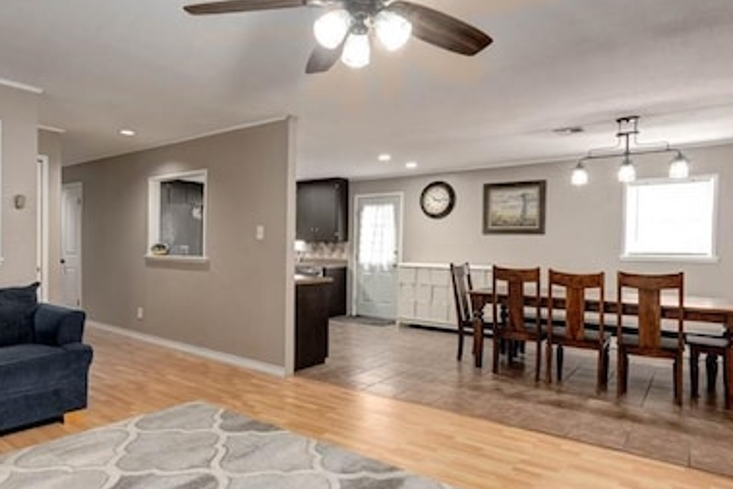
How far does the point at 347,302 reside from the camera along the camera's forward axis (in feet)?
28.7

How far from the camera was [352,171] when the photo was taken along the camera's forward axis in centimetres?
801

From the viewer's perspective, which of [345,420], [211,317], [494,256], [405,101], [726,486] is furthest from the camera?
[494,256]

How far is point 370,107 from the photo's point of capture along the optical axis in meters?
4.36

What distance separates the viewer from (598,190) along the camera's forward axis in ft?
21.9

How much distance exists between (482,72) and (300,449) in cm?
271

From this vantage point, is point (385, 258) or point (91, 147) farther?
point (385, 258)

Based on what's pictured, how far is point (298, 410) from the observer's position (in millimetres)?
3617

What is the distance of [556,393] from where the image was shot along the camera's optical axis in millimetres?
4356

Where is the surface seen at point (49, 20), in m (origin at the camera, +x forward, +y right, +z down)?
(2.49, -1.72, -1.21)

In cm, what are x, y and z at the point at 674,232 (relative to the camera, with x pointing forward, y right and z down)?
(633, 346, -12)

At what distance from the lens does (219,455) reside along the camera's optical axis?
8.97ft

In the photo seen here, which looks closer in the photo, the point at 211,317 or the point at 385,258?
the point at 211,317

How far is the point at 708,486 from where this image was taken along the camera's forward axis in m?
2.81

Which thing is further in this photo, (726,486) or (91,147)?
(91,147)

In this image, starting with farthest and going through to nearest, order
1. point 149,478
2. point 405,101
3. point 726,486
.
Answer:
1. point 405,101
2. point 726,486
3. point 149,478

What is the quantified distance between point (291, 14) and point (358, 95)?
1520mm

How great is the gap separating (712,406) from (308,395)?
3069 mm

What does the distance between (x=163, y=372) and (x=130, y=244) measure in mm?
2277

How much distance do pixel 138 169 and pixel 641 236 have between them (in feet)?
20.4

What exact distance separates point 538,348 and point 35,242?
14.4 ft

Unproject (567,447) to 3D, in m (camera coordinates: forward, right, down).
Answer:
(3.21, 1.18, 1.24)

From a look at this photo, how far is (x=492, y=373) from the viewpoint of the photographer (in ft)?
16.1
